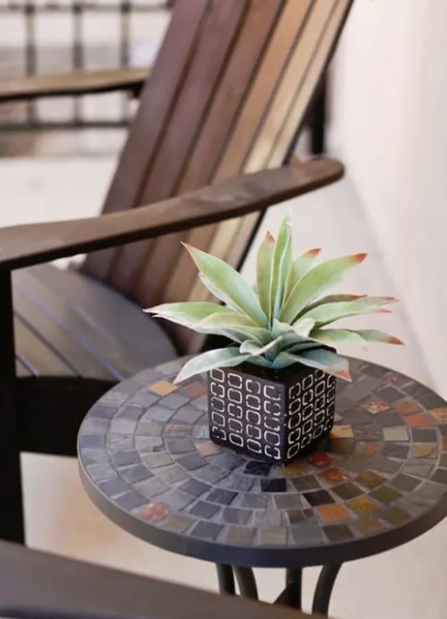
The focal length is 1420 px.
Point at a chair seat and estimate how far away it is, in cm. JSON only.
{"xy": [80, 328], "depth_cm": 227.9}
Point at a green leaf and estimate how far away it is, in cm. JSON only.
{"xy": [280, 267], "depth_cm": 159.6}
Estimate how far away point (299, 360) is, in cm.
153.1
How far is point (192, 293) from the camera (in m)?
2.285
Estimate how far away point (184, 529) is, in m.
1.453
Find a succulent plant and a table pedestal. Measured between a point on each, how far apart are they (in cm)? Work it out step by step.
Succulent plant: at (277, 311), depth ≈ 157.0 cm
Table pedestal: at (289, 589), depth ≈ 170.4 cm
Gap in the image plane ≈ 33.5 cm
Depth gap = 170.4 − 157.0 = 13.4 cm
Distance = √(gap in the image plane² + depth gap²) = √(33.5² + 13.4²) = 36.1 cm
